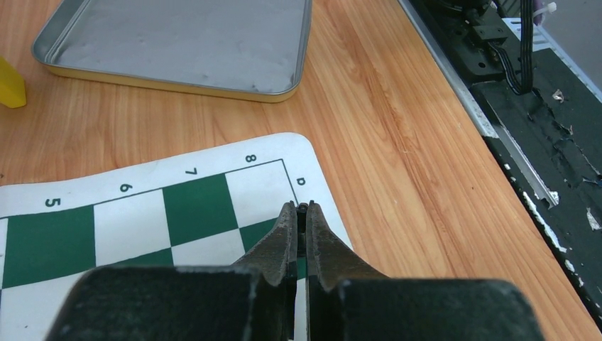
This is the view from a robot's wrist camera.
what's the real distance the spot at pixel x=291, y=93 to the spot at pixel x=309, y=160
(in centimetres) Straight line: 5 cm.
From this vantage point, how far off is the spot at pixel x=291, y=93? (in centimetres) 22 cm, roughly.
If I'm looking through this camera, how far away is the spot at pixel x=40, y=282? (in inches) Approximately 6 in.
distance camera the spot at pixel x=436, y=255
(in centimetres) Close to 18 cm.
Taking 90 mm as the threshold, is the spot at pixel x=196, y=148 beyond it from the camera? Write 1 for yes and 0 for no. 1
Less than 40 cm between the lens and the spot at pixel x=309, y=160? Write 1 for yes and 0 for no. 1
